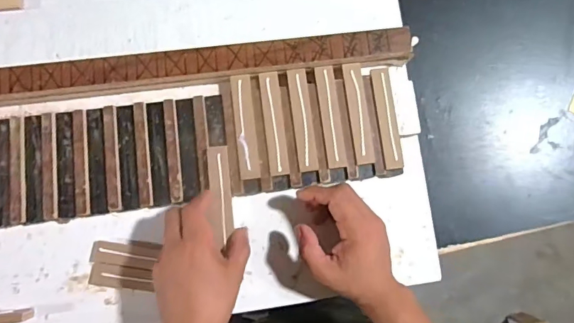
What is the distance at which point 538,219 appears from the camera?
1.641 feet

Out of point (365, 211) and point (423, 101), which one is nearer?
point (365, 211)

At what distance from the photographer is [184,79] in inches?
18.14

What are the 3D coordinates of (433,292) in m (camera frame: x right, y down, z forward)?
(0.410, 0.360, 1.208)

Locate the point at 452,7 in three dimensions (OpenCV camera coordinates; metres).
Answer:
(0.209, -0.195, 0.516)

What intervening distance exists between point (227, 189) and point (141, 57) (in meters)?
0.168

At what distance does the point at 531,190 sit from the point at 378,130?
0.207 m

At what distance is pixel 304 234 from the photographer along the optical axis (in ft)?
1.415

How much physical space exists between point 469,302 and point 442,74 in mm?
918

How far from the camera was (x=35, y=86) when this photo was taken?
461 millimetres

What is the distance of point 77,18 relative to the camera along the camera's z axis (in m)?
0.490

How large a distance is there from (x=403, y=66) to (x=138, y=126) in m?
0.301

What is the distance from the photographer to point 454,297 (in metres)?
1.210

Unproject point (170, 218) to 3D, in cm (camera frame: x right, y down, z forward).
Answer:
(-10.7, 5.1, 42.0)

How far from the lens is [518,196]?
0.505 m

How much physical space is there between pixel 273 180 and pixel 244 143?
0.164ft

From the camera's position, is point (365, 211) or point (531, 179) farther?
point (531, 179)

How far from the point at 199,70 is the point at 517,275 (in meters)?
1.170

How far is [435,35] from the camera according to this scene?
514 mm

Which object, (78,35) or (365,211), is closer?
(365,211)

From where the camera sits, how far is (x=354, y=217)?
0.421 m
